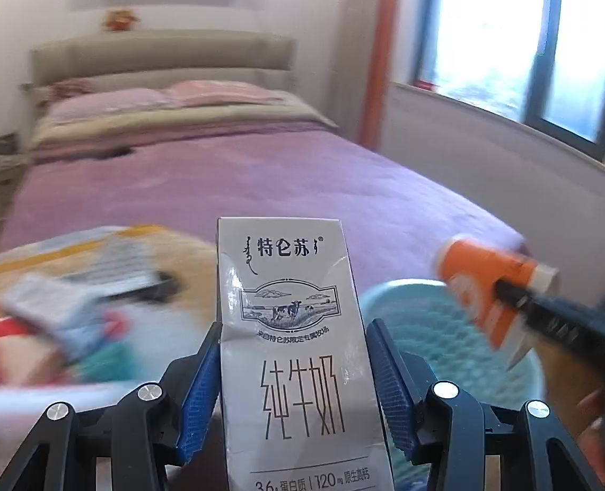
[INFO] white milk carton position in the image: (300,375)
[INFO] closest between the purple cover at (247,173) and the point at (507,61): the purple cover at (247,173)
[INFO] can see the cup: yes
